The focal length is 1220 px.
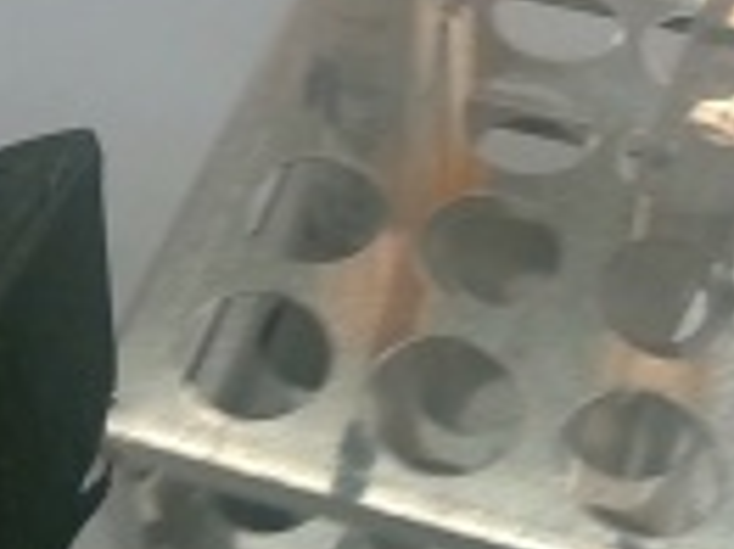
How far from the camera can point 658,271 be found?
0.155 m

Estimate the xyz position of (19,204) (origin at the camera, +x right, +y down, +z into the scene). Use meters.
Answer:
(-0.025, -0.005, 0.088)

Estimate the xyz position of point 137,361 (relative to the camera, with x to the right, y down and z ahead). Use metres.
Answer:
(-0.028, 0.010, 0.149)

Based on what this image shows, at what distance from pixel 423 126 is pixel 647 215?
33 millimetres

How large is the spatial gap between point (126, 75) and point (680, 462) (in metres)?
0.181

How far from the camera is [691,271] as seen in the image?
0.510 ft

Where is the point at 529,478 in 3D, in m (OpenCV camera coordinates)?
(0.018, 0.023, 0.138)

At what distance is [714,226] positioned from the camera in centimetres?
16.0

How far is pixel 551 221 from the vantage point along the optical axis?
0.160 meters

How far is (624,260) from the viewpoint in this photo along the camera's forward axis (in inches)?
6.15

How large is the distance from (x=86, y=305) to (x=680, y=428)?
7.6 cm

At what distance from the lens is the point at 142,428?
14.3 centimetres

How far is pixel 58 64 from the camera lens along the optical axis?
11.12 inches

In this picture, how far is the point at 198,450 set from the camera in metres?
0.142

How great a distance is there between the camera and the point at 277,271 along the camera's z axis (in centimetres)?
15.6
